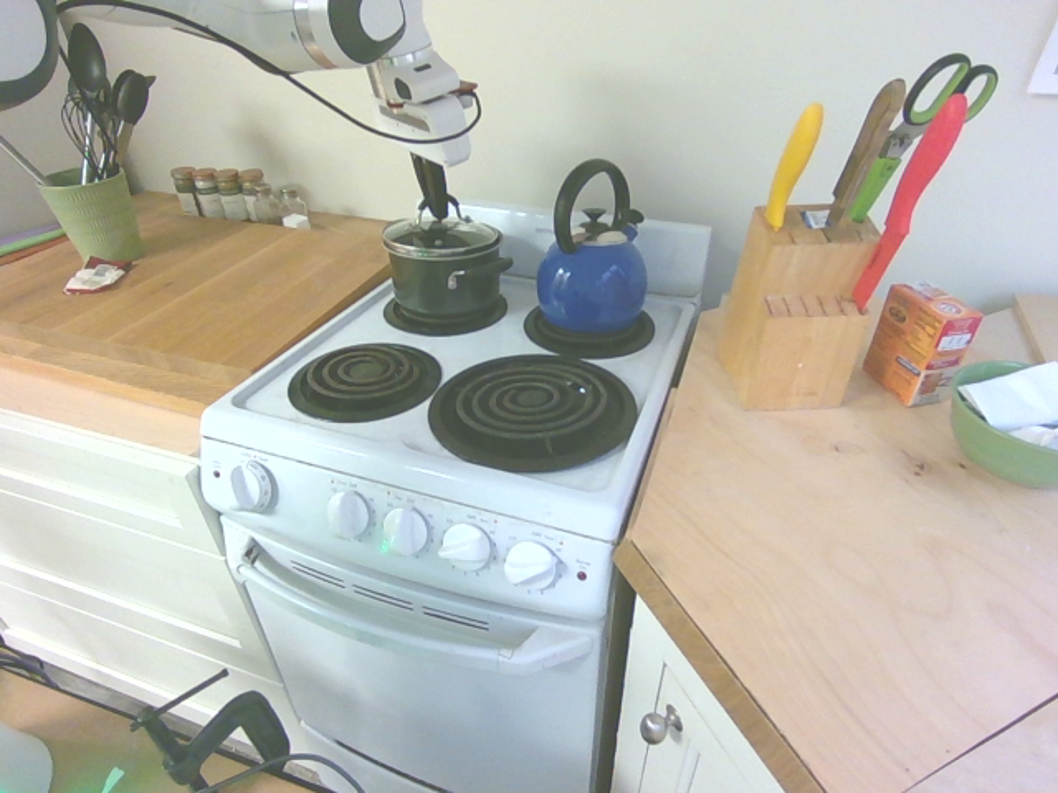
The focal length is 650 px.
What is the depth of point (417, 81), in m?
0.74
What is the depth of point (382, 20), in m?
0.68
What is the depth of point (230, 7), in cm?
66.0
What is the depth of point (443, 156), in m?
0.78
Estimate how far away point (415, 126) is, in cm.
80.9
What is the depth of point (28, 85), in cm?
38.2
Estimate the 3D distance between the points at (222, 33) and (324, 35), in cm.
10.6
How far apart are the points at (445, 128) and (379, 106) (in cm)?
16.7
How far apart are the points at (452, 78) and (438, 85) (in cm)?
2.0
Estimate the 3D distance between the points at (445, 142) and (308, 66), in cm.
16.7
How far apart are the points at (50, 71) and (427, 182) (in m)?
0.52
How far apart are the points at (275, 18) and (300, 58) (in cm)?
4.2
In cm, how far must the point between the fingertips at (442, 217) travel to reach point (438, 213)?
1.5
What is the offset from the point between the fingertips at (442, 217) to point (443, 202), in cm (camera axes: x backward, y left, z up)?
2.1, -0.5, 1.5
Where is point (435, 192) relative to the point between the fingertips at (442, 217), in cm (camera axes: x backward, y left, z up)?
3.8, 0.4, 2.3
